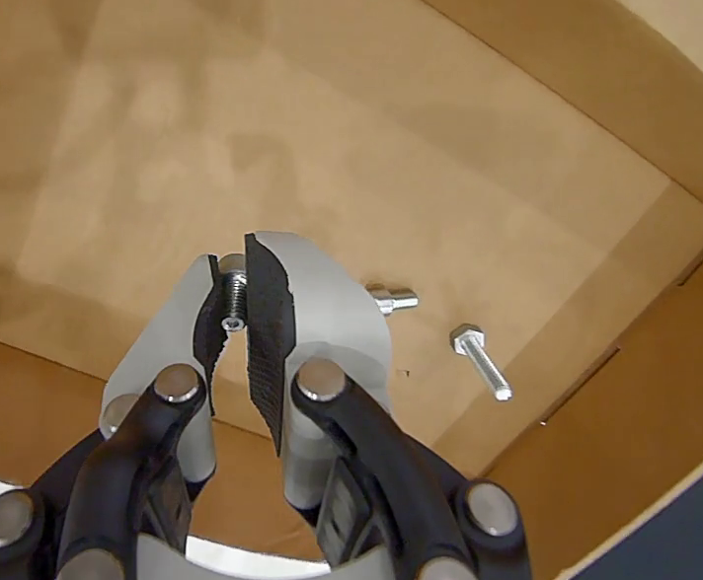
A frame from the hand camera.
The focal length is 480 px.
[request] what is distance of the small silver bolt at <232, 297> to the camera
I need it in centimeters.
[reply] Approx. 12.2 cm
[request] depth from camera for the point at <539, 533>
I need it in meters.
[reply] Approx. 0.243 m
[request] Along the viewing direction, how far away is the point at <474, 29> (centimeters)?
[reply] Approx. 16.0 cm
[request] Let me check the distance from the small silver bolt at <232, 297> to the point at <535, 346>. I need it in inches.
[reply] Approx. 6.7 in
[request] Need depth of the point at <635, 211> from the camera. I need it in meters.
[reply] Approx. 0.214 m
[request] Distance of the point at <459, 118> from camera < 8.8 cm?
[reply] No
